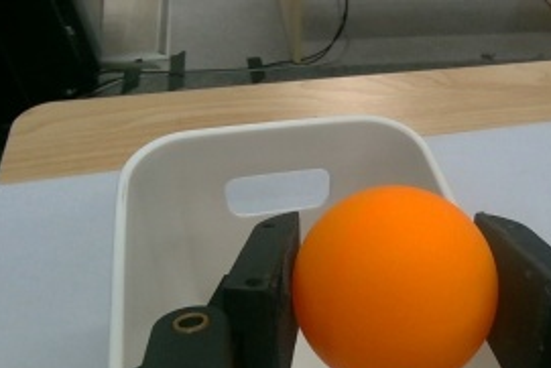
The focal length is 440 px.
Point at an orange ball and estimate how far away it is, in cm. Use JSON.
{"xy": [393, 285], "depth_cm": 8.0}
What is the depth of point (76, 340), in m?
0.203
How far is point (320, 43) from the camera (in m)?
1.567
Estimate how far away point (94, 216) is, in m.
0.245
